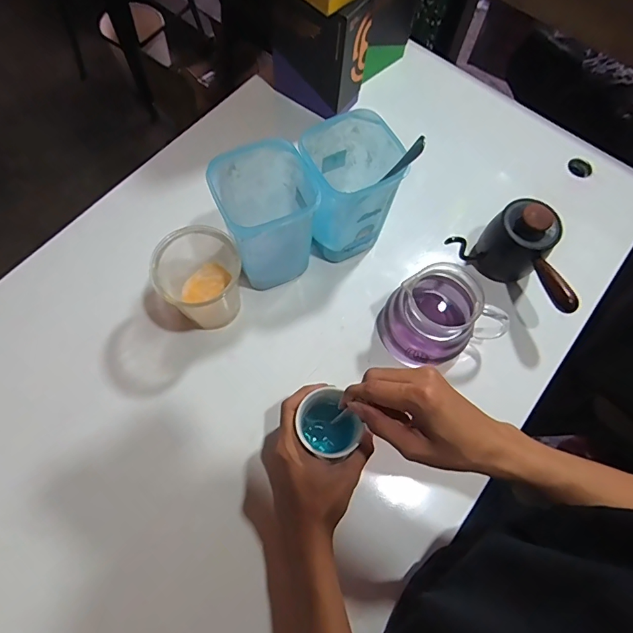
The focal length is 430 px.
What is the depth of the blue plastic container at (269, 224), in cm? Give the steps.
Edge pixels: (244, 145), (298, 276)
Real size ≈ 16.1 cm
Size in the image = √((298 - 244)² + (276 - 145)²) = 142 px
Depth = focal length · real size / size in the image = 430 · 16.1 / 142 = 48.8 cm
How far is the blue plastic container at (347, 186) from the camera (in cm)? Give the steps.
Edge pixels: (354, 110), (354, 257)
Real size ≈ 17.2 cm
Size in the image = 257 - 110 = 147 px
Depth = focal length · real size / size in the image = 430 · 17.2 / 147 = 50.3 cm
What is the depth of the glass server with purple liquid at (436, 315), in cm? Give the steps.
Edge pixels: (377, 315), (481, 314)
Real size ≈ 11.7 cm
Size in the image = √((481 - 377)² + (315 - 314)²) = 104 px
Depth = focal length · real size / size in the image = 430 · 11.7 / 104 = 48.4 cm
